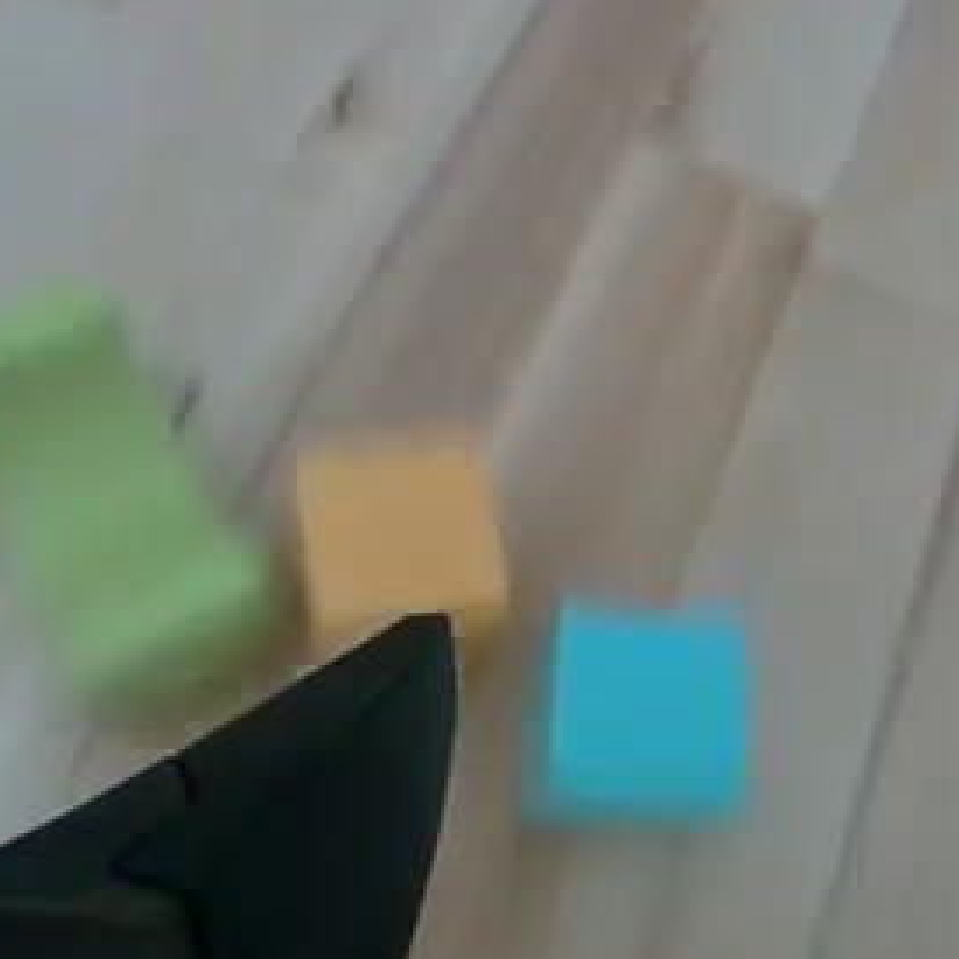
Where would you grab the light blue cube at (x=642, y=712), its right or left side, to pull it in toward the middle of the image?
Left
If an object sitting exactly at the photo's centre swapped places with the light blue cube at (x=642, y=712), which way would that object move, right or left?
Right
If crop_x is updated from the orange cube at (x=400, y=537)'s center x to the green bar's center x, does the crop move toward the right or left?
Left
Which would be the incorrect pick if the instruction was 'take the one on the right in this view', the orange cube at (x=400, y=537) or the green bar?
The green bar
